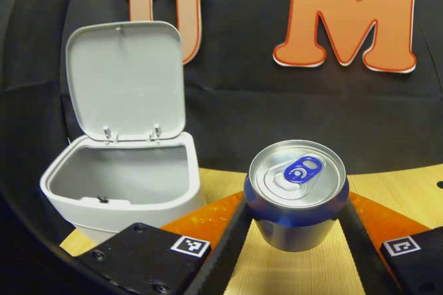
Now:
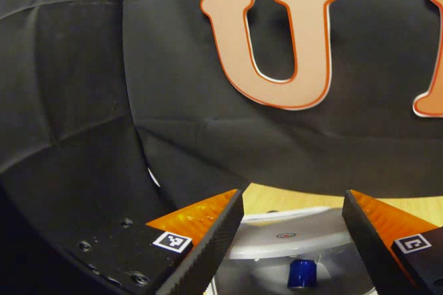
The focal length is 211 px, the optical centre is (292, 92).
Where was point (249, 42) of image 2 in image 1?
[151, 13]
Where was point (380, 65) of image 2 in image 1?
[241, 23]
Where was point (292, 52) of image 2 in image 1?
[177, 18]
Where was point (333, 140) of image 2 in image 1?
[209, 95]
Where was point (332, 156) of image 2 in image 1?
[212, 114]
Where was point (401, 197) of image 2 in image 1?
hidden
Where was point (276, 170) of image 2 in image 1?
hidden
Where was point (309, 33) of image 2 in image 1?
[189, 2]
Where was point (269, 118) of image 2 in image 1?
hidden
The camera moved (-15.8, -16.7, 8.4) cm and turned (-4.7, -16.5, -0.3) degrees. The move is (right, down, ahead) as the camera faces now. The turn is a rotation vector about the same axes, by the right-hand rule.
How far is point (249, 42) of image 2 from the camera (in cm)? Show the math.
Same point in image 1: (151, 13)
Lens distortion: too large to triangulate
Depth by eye ≈ 45.3 cm
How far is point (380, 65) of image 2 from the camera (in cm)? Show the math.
Same point in image 1: (241, 23)
Lens distortion: too large to triangulate
Depth by eye ≈ 39.1 cm
